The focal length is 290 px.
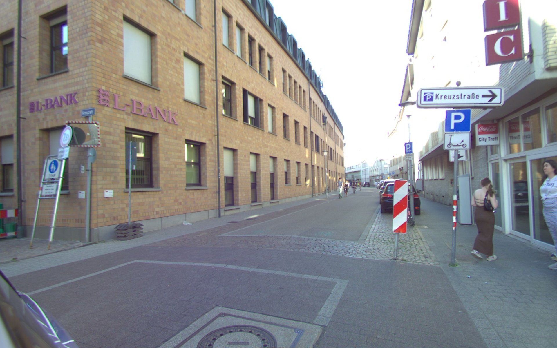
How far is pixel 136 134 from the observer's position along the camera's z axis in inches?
413

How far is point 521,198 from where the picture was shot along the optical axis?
23.8 feet

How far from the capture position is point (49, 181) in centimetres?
989

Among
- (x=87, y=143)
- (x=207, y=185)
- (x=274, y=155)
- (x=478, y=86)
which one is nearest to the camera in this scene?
(x=478, y=86)

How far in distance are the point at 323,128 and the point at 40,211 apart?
35839 millimetres

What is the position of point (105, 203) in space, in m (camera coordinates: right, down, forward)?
(-5.18, 0.90, 8.89)

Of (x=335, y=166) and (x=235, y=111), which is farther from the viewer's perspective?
(x=335, y=166)

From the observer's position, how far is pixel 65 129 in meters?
8.13

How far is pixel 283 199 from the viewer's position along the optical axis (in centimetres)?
2293

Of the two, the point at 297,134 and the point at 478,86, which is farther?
the point at 297,134

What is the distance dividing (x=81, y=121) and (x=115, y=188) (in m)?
2.20

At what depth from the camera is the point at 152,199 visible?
10.6 meters

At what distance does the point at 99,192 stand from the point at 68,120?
2161 millimetres

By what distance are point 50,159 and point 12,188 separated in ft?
11.1

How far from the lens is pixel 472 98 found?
524cm

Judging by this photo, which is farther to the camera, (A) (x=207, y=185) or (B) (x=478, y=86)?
(A) (x=207, y=185)

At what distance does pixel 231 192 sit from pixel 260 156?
3.88 meters

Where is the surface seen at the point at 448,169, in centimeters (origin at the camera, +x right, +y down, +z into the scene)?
(1003, -18, 1660)

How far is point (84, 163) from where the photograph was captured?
28.5 ft

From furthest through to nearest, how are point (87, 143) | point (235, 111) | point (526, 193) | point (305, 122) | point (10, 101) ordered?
point (305, 122) → point (235, 111) → point (10, 101) → point (87, 143) → point (526, 193)

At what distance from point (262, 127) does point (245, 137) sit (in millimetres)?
2941

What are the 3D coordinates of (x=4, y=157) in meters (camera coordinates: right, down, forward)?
(-10.20, -0.57, 10.93)

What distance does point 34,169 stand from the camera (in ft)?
31.5
